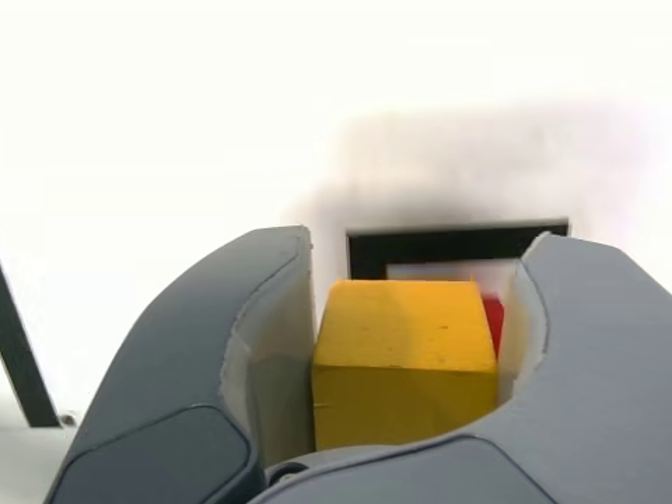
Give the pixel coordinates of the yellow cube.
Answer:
(405, 360)

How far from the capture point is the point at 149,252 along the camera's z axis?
0.837 feet

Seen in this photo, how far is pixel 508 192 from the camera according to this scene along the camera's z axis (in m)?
0.240

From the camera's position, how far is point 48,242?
0.836ft

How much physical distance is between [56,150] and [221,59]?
0.281ft

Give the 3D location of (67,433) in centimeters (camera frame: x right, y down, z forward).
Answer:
(-15.4, 10.4, 30.0)

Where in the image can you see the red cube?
(493, 322)

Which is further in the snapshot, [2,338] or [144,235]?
[2,338]

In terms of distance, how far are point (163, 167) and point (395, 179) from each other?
0.102 meters

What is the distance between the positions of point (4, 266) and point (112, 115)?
9.9 centimetres

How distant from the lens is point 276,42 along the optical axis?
8.62 inches

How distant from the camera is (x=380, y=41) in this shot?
21.8 cm

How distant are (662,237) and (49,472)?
1.153 ft

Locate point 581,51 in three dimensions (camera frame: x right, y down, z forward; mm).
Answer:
(94, -77, 218)

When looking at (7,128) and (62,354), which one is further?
(62,354)

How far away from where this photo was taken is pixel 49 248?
0.840 feet

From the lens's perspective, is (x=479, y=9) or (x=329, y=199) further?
(x=329, y=199)

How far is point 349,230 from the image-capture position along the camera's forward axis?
24.8cm

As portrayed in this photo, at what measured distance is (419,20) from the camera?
0.215 metres
